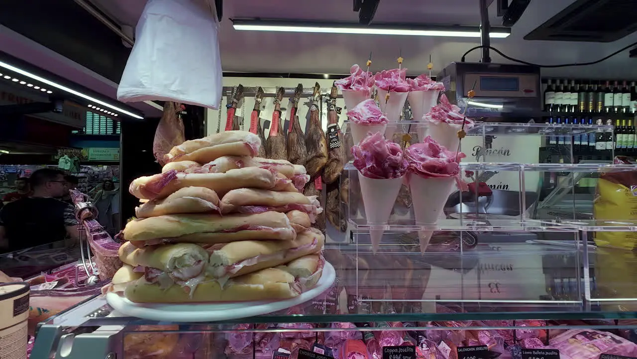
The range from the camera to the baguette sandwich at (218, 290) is 49.3 centimetres.
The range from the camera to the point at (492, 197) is 80.9 centimetres.
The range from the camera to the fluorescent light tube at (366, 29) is 183.1 centimetres.
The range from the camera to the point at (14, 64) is 133.7 centimetres.
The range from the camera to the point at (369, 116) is 75.7 centimetres.
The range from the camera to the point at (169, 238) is 50.9 centimetres.
